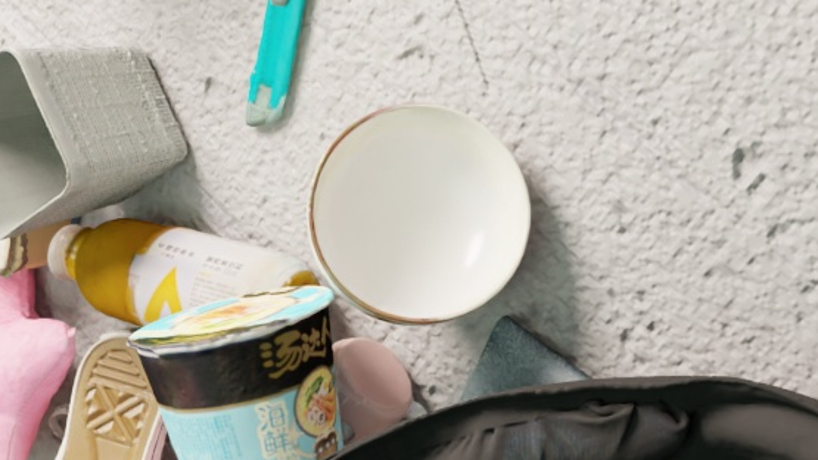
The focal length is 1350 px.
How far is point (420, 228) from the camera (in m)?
0.676
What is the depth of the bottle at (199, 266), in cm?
83.0
